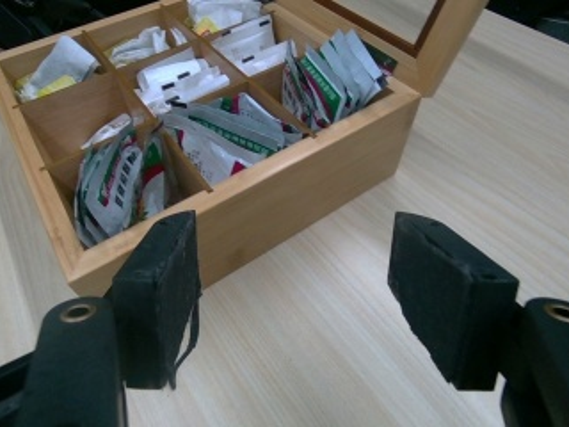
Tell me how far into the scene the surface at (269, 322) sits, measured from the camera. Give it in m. Looks like 0.235m.
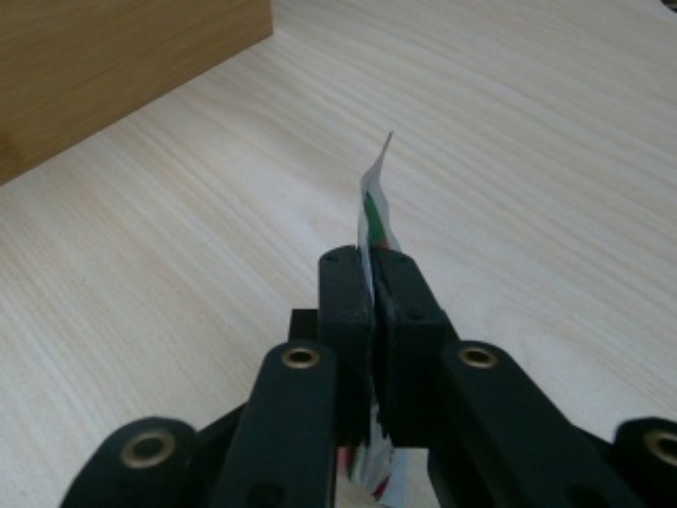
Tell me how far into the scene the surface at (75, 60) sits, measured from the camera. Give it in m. Looks like 0.181m.
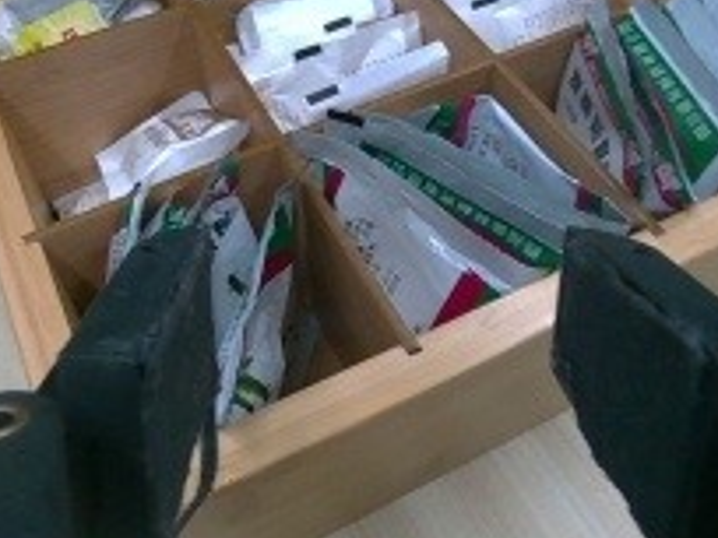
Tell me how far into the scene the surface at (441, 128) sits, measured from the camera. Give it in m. Looks like 0.218m.
